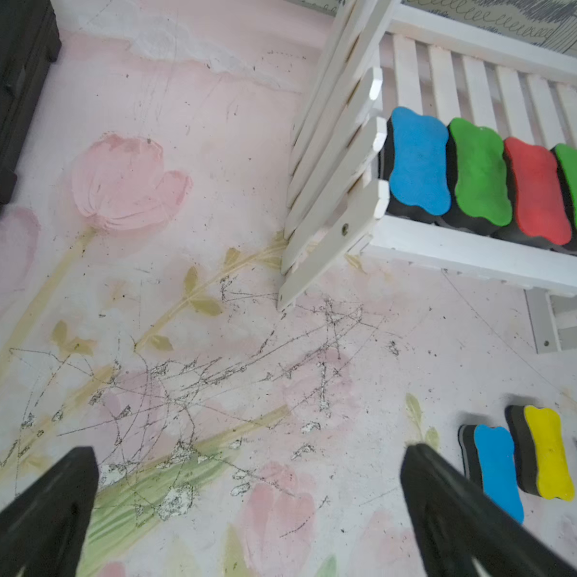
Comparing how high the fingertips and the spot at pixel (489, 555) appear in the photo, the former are higher.
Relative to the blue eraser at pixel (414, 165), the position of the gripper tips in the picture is lower.
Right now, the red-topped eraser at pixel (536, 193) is 22.6cm from the gripper tips.
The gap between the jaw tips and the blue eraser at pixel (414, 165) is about 17.6cm.
